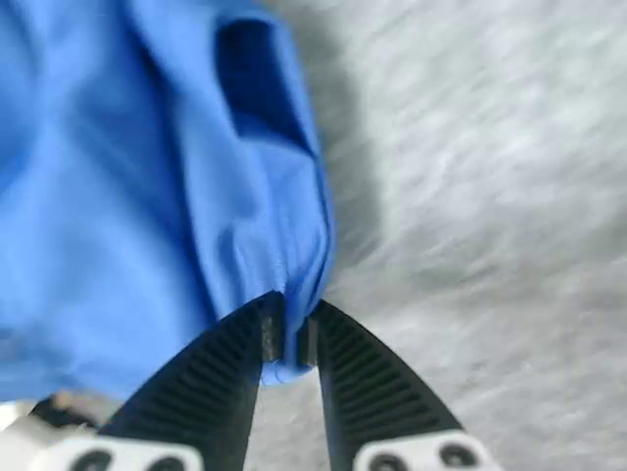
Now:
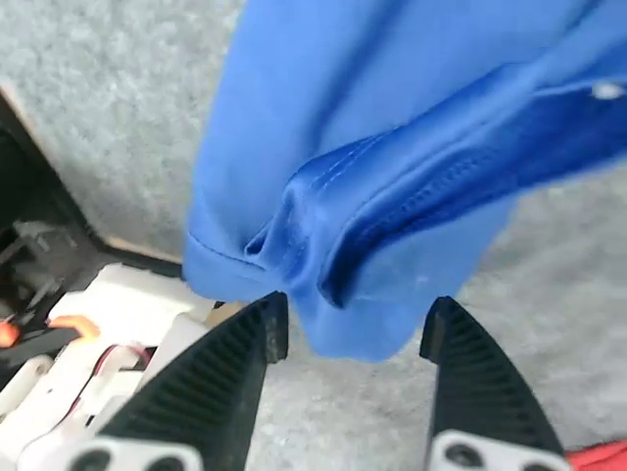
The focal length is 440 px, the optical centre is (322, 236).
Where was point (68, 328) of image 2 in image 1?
out of view
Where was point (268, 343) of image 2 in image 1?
on the gripper
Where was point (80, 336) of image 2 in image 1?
out of view
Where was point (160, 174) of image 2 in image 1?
out of view
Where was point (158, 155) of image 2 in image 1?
out of view
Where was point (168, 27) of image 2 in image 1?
out of view
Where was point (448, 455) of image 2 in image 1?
on the gripper
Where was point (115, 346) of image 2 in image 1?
out of view
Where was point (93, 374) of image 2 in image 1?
out of view
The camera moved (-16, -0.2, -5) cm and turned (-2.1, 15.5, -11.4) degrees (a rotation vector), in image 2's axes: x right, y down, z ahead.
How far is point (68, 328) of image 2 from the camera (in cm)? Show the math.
Same point in image 1: out of view, so can't triangulate
Depth by eye ≈ 22.3 cm
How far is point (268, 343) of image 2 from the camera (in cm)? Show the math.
Same point in image 1: it moves with the camera, so can't triangulate
Depth by eye ≈ 12.0 cm
